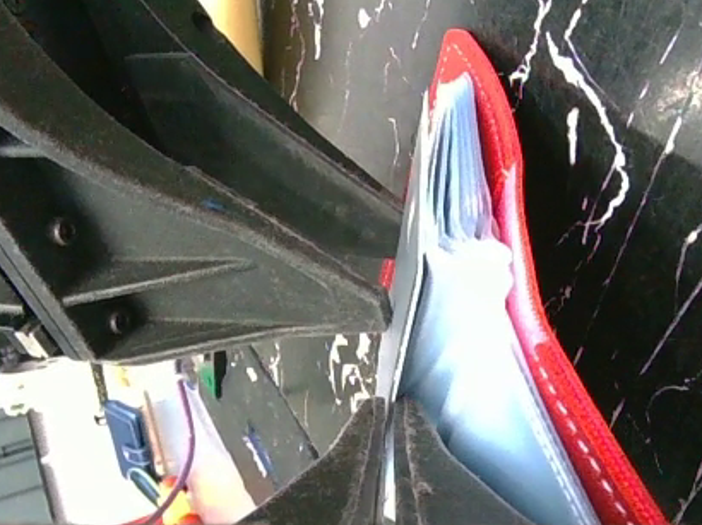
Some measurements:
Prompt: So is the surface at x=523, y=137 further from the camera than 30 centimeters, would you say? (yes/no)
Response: No.

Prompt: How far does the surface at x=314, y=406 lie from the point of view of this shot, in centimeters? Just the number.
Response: 30.8

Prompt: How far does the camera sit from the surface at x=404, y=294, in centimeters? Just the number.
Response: 14.9

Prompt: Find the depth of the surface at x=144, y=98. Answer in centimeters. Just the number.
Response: 18.2

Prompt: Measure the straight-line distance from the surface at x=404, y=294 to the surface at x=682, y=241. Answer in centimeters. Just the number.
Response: 5.8

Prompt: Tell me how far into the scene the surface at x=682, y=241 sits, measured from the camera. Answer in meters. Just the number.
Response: 0.121

